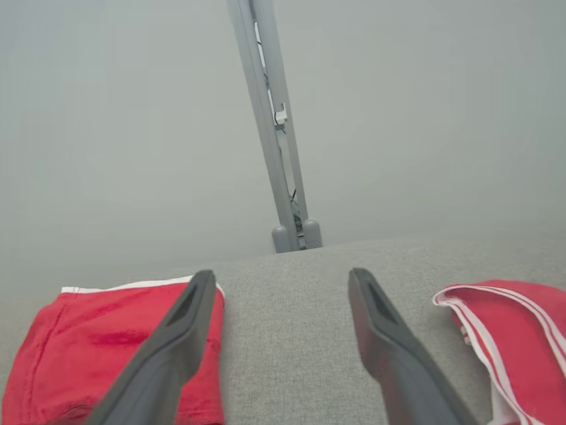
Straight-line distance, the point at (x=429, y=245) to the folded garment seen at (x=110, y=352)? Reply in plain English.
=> The vector from the point at (x=429, y=245) to the folded garment seen at (x=110, y=352) has a length of 35 cm.
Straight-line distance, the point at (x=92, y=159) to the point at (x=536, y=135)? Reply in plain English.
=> The vector from the point at (x=92, y=159) to the point at (x=536, y=135) has a length of 93 cm.
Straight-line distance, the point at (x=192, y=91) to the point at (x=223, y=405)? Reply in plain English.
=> The vector from the point at (x=192, y=91) to the point at (x=223, y=405) has a length of 60 cm.
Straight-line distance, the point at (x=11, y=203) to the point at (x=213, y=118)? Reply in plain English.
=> The vector from the point at (x=11, y=203) to the point at (x=213, y=118) has a length of 54 cm.
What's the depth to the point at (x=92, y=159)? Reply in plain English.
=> The range from the camera to the point at (x=92, y=159) is 73 cm.
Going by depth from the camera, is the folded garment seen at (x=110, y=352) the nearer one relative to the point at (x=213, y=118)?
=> Yes.
